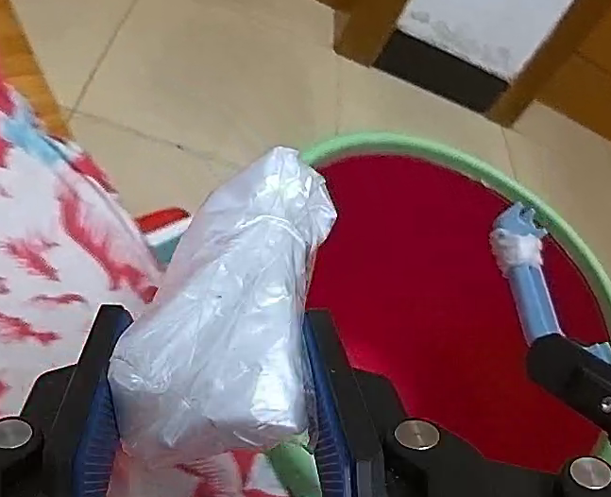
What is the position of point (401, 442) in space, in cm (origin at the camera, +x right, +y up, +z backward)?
(1.4, -2.8, -8.0)

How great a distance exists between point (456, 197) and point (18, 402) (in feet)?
1.002

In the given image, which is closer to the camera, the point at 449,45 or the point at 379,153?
the point at 379,153

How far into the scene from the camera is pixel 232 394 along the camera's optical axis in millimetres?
98

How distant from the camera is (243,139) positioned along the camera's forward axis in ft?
3.541

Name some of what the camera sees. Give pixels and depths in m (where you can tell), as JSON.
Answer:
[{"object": "crumpled clear plastic bag", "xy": [225, 330]}, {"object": "bin", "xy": [442, 282], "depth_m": 0.442}]

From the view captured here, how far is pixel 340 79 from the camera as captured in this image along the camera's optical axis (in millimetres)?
1311

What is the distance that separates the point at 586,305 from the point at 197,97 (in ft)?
2.955

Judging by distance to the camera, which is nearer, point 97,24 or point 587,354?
point 587,354

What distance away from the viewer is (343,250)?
16.56 inches

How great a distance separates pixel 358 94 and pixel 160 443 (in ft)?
4.195

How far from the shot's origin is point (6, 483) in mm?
66

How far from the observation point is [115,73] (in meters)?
1.036

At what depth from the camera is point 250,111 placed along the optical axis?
3.701ft

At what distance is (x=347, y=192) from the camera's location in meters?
0.365

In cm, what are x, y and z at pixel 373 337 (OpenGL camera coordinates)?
(6.1, -7.9, -50.9)

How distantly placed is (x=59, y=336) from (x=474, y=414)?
35.3 cm
